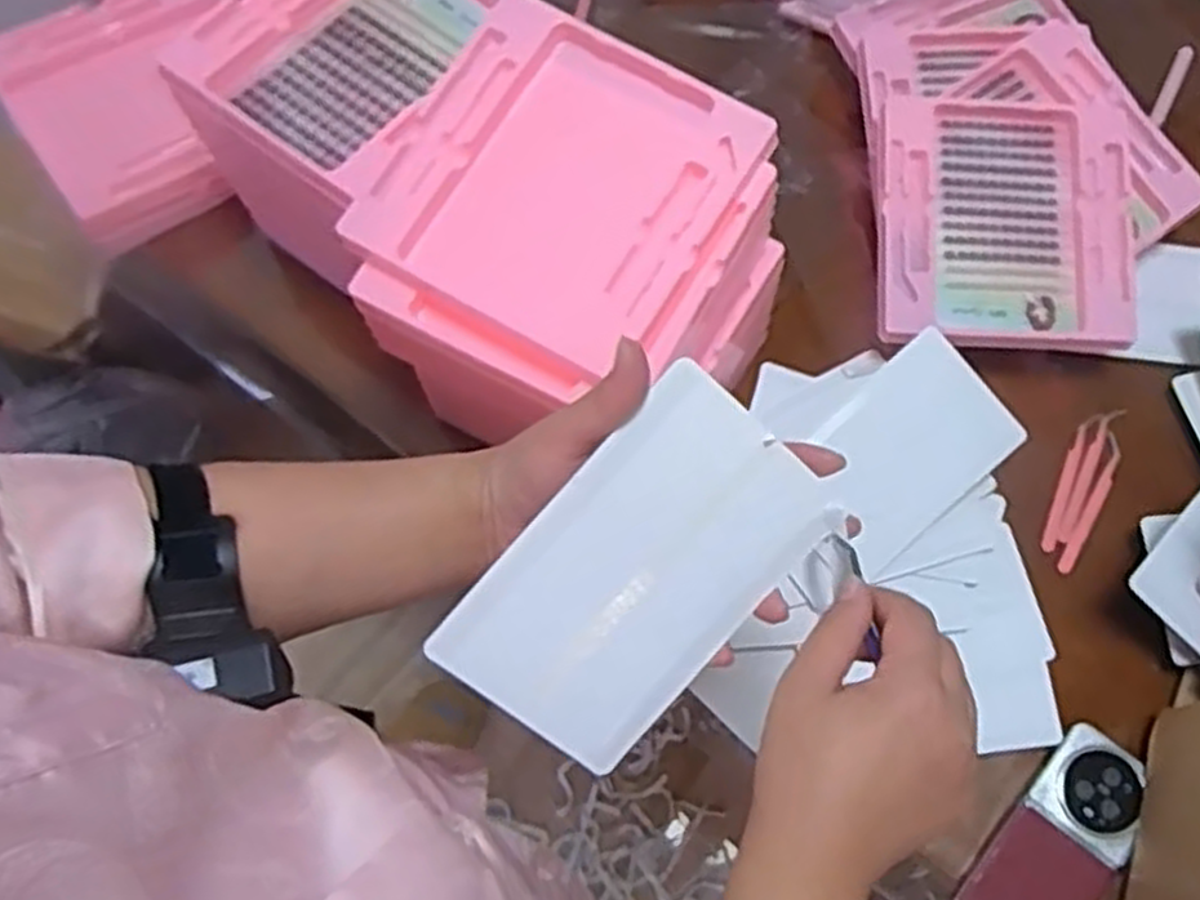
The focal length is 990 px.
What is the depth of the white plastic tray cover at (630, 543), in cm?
45.7
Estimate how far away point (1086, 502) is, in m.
0.76
